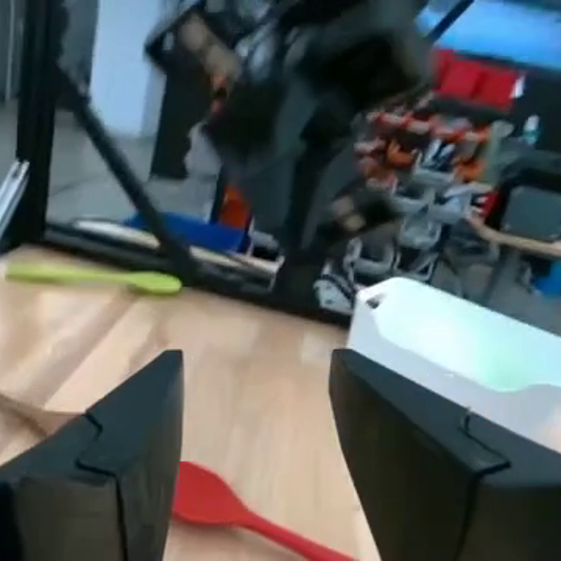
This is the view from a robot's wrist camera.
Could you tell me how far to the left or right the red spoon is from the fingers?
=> Left 1.0 centimetres.
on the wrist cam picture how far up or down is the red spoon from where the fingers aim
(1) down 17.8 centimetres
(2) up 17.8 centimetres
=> 1
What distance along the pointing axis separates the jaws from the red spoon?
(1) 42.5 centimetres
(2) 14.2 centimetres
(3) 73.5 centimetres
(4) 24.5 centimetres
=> 2
